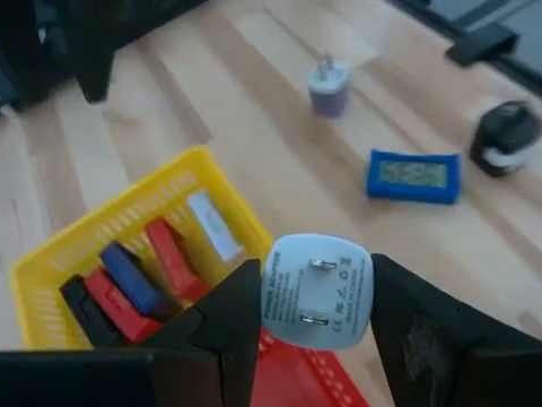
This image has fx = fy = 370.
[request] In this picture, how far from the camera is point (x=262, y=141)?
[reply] 32.6cm
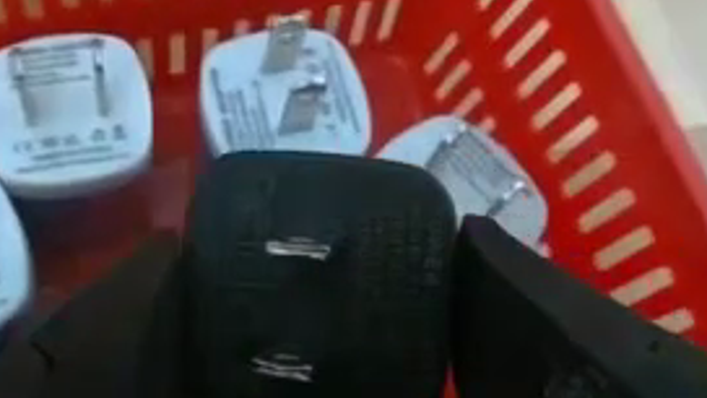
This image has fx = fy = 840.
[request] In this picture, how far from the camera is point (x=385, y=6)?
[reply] 18.8cm
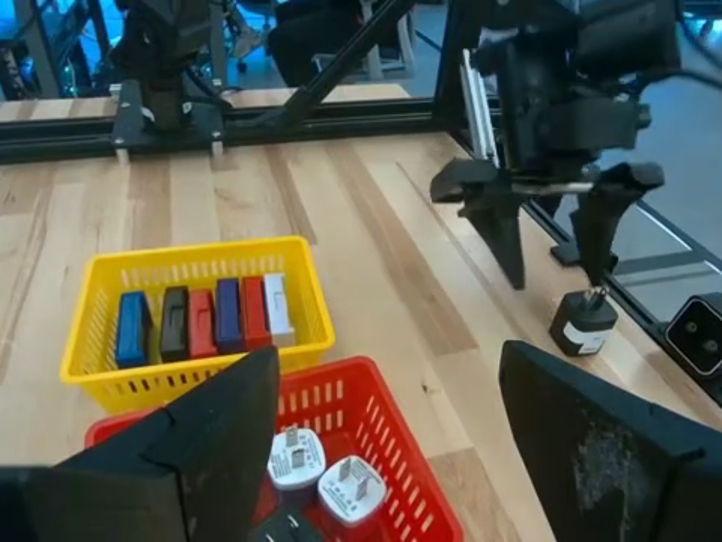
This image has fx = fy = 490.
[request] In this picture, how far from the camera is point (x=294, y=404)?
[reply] 27.9cm
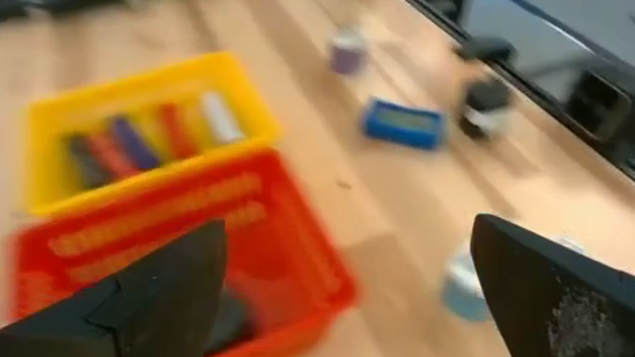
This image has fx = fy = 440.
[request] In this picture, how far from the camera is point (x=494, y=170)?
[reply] 33.6cm
